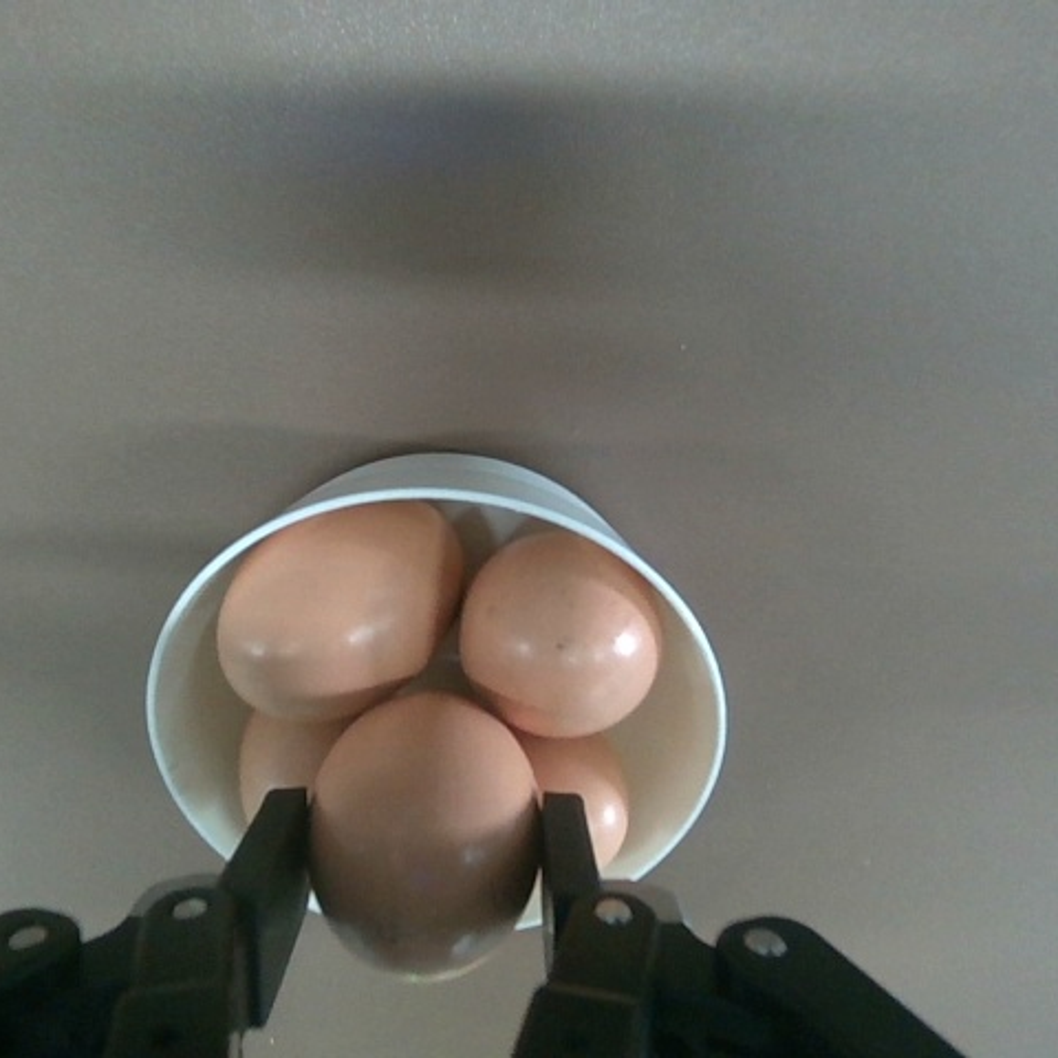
Out of the round white bowl and the egg, which one is the farther away?
The round white bowl

Does the egg surpass 2 centimeters in width? (yes/no)
Yes

